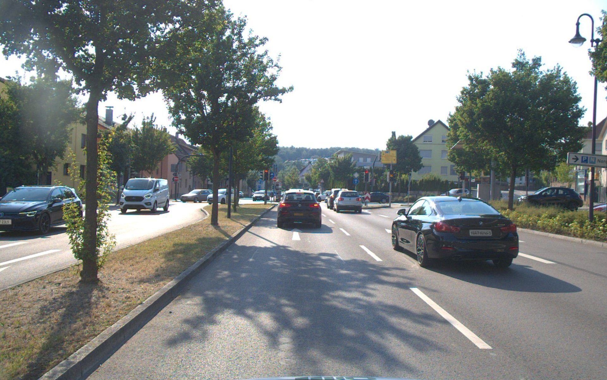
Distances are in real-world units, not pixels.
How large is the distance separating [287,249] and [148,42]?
7.33m

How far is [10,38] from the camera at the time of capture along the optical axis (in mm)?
5816

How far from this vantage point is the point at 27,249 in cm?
1228

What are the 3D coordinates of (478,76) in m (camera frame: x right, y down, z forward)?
(8.90, -5.52, 26.76)

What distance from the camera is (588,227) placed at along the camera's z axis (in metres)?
15.8

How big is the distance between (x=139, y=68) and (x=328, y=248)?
299 inches

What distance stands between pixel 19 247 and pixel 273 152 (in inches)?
1071

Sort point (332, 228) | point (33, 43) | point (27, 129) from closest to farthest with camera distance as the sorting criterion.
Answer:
point (33, 43)
point (332, 228)
point (27, 129)

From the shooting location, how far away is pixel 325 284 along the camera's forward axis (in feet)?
27.4

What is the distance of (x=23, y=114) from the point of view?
28854mm

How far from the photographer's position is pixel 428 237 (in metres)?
10.0

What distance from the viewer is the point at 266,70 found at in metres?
19.8

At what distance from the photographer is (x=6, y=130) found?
2910 centimetres

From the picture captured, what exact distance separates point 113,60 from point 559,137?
22.1m

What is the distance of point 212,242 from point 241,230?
159 inches

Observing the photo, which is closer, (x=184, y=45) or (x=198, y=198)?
(x=184, y=45)

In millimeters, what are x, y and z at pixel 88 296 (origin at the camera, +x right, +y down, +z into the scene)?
(-2779, 1313, 6436)

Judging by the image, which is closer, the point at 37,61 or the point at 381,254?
the point at 37,61

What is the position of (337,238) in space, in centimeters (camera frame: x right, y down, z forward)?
(91, 153, 1589)

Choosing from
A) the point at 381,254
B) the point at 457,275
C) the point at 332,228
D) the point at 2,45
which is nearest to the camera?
the point at 2,45

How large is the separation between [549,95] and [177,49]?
22.0 meters

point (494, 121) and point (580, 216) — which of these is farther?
point (494, 121)

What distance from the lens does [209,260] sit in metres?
10.0
